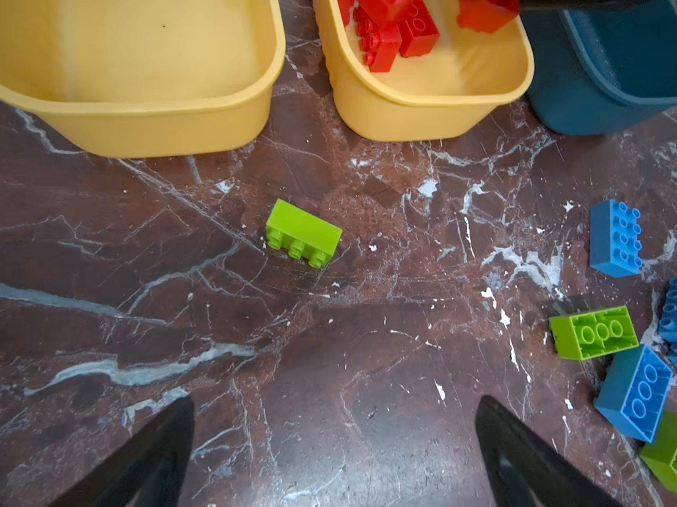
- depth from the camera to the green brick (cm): 18.8
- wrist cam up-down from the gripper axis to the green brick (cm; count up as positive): 1.1
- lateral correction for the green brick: left
